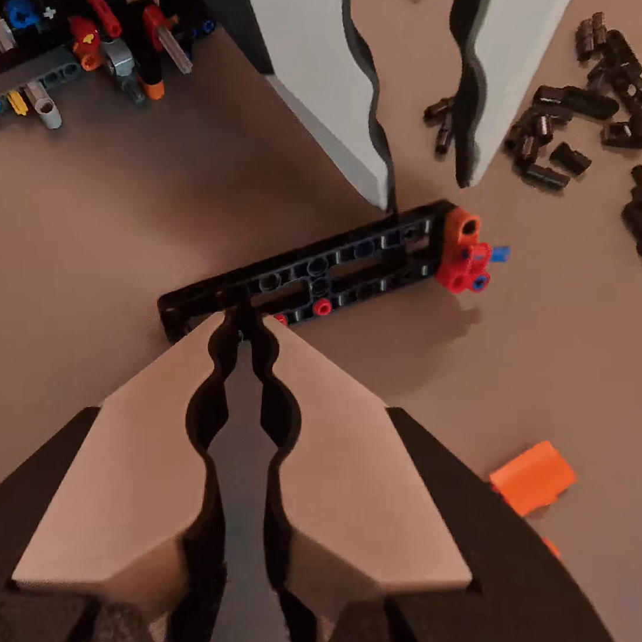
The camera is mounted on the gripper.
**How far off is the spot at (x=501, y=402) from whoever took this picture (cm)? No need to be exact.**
17 centimetres.

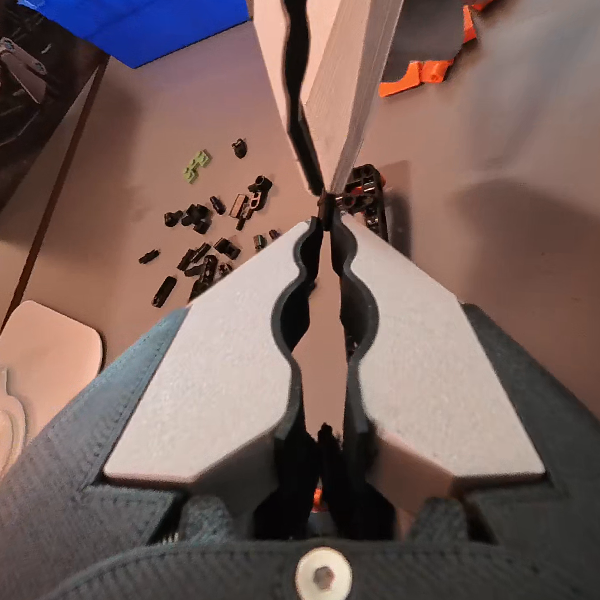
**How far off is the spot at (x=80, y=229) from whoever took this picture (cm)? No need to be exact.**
42 centimetres.

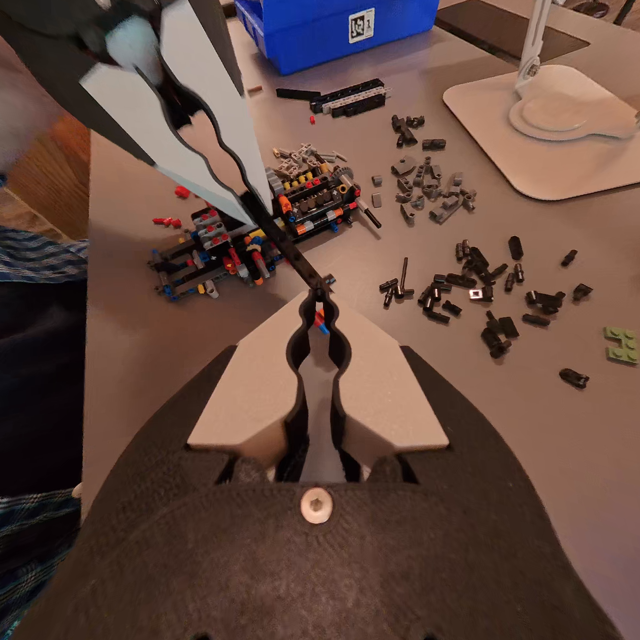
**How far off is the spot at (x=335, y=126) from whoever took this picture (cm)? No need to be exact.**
35 centimetres.

